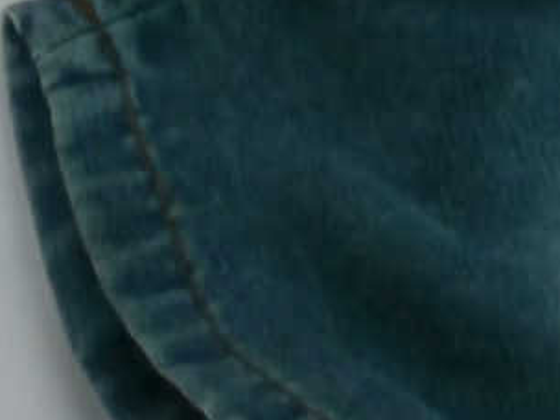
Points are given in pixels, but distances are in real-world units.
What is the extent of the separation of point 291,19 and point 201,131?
0.103 feet

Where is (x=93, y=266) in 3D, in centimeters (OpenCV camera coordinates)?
(-3.8, 1.2, 22.9)

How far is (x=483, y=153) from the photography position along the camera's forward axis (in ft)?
0.749

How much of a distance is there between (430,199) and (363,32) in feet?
0.125

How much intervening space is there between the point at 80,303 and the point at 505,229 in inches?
3.41

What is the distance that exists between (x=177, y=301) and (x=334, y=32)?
0.216 feet

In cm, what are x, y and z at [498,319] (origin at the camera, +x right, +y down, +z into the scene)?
(4.2, 2.1, 22.3)

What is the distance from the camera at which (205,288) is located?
8.94 inches

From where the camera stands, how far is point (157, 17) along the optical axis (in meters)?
0.237

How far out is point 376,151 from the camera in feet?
0.764

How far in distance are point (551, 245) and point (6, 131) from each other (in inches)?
4.48

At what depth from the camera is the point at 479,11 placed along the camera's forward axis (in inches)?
9.23

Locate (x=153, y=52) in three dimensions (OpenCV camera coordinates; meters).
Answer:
(-0.027, -0.034, 0.236)

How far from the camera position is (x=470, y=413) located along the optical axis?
22.3 cm

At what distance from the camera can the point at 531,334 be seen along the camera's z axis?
22.3cm

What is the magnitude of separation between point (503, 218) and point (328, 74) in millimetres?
46

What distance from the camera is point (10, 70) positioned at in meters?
0.234

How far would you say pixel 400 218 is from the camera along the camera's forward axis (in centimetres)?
22.8
